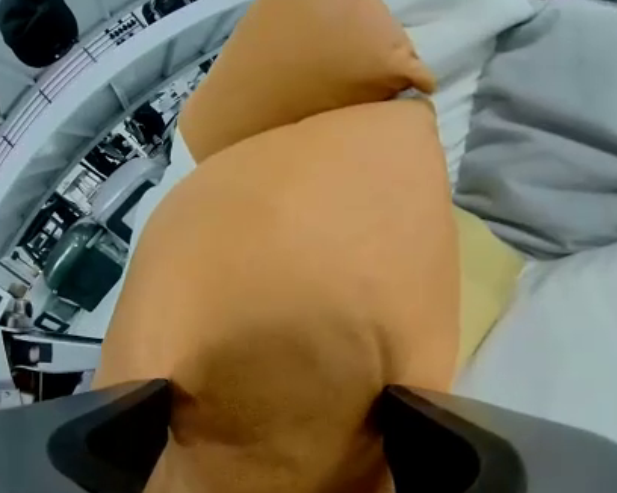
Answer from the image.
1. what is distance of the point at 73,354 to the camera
5.1 inches.
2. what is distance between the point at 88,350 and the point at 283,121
11.7 inches.
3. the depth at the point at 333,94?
7.4 inches.
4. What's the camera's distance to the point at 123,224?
24.8 inches.
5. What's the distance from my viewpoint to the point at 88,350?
5.7 inches.
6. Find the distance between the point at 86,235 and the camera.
21.1 inches.
